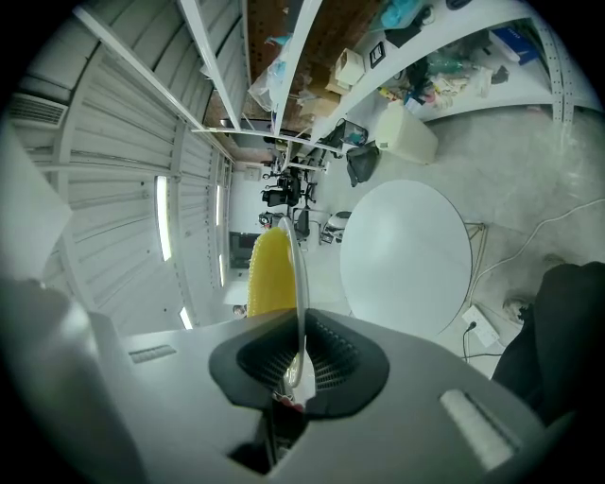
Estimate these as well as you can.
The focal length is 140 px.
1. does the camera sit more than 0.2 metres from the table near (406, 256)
yes
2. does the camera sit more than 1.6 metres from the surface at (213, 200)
yes
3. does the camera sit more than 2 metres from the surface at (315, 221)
yes
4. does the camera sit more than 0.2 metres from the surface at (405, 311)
yes
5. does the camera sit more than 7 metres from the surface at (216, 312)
no
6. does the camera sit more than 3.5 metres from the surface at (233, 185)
yes
